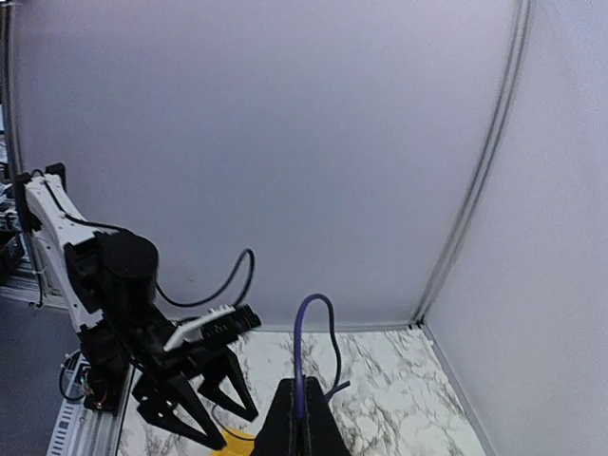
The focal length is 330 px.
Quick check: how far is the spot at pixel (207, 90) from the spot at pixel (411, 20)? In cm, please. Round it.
41 centimeters
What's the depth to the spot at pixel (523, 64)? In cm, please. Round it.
54 centimeters
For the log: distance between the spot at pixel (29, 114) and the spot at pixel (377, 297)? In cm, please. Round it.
93 centimeters
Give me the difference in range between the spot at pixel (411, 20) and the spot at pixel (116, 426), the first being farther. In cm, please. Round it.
7 centimeters
